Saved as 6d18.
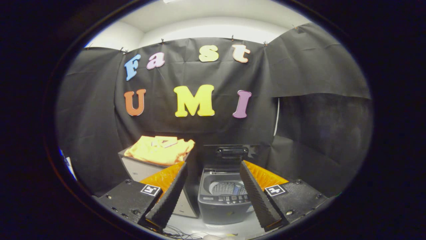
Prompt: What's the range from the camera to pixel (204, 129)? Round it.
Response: 102 cm.

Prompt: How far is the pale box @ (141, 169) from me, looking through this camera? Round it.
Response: 41 cm.

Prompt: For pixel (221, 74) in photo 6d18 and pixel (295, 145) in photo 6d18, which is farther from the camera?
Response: Pixel (221, 74) in photo 6d18.

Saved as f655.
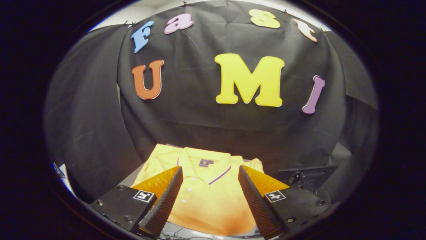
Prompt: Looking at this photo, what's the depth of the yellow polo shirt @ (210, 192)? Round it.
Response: 22 cm.

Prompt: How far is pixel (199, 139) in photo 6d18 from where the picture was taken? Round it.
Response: 105 cm.

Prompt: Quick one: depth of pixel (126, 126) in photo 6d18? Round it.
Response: 96 cm.

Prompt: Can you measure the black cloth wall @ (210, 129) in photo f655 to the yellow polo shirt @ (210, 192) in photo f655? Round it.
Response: 54 cm.

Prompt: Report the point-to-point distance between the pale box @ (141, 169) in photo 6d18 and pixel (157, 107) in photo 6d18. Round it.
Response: 75 cm.

